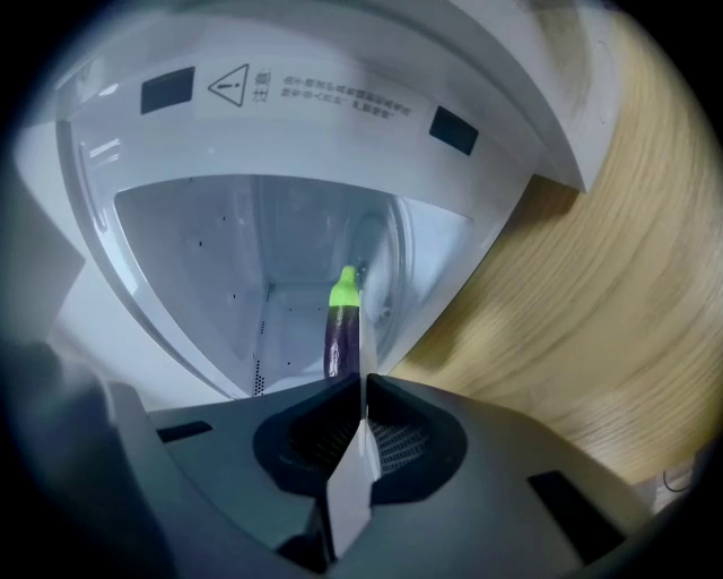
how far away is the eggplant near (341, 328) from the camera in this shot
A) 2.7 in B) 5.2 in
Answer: B
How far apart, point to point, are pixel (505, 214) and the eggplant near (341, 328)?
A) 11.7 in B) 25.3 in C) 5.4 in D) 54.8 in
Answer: C
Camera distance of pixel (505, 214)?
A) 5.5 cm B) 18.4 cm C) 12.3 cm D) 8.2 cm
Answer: D
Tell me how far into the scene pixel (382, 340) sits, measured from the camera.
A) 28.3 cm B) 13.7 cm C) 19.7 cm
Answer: C
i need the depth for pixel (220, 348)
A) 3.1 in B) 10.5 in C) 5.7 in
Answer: C
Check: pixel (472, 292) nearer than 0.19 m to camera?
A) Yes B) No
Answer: A
